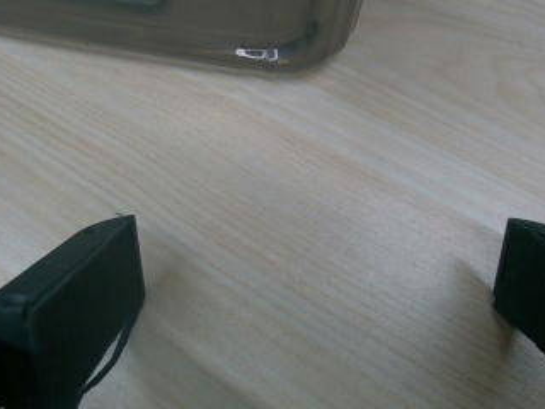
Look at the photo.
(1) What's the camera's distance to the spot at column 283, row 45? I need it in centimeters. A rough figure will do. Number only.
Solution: 14
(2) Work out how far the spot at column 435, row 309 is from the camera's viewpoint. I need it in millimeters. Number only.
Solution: 94
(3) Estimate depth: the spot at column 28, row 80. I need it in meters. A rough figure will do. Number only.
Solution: 0.13
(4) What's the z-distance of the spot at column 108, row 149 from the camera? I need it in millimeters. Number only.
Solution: 120
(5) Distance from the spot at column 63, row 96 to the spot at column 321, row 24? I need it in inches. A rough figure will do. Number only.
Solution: 4
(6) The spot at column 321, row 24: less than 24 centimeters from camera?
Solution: Yes
